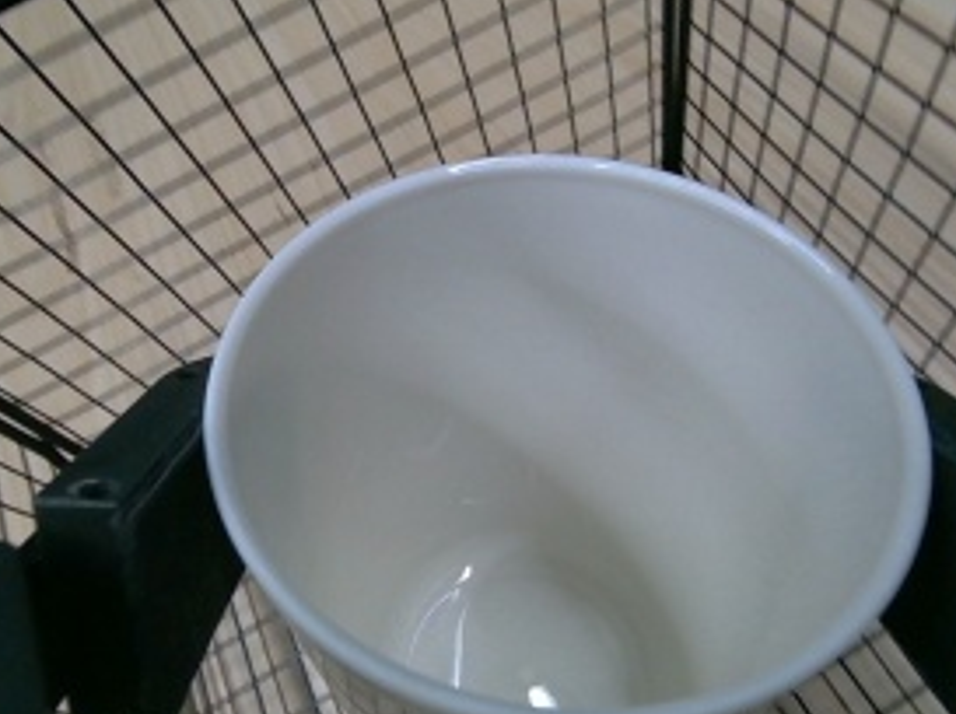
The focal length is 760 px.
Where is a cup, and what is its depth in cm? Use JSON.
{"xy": [569, 453], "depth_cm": 11.9}
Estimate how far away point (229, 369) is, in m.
0.072
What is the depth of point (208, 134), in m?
0.314
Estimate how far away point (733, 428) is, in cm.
9.3
